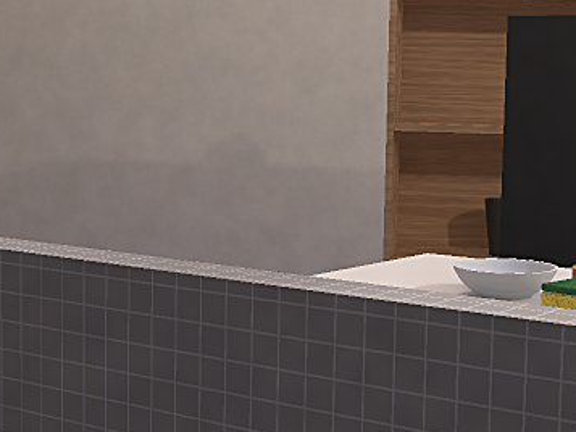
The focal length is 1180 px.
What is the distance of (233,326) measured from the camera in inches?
13.20

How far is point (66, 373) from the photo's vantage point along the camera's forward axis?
37.8 cm

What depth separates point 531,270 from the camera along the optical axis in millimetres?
1108

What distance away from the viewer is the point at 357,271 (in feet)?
3.999

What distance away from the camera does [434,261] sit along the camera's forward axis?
1297 mm

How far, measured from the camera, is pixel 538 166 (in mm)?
1498

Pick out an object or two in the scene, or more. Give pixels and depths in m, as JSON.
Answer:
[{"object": "bowl", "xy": [504, 281], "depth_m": 1.035}]

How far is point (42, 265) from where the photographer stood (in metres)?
0.381

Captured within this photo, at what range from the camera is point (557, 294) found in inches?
37.22
